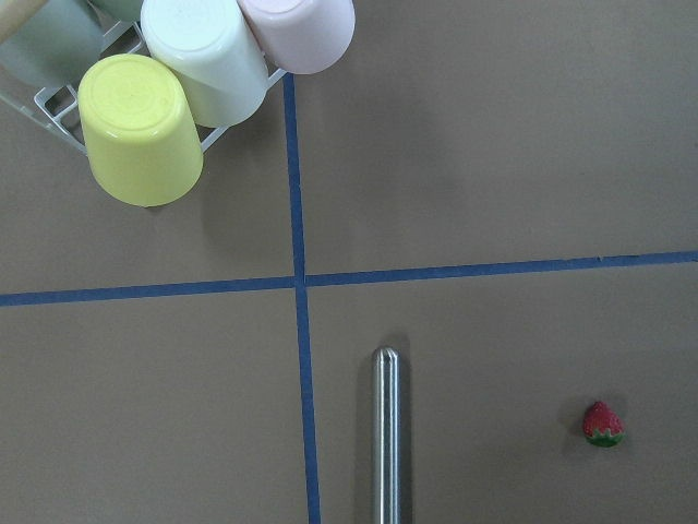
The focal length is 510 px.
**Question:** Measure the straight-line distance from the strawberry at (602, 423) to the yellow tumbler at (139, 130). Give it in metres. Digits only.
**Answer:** 0.404

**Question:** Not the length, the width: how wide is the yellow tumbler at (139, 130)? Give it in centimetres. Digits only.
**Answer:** 6.3

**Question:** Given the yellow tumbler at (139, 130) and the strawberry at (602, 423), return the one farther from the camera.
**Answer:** strawberry

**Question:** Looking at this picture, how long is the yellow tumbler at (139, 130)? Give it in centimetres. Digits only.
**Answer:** 9.8

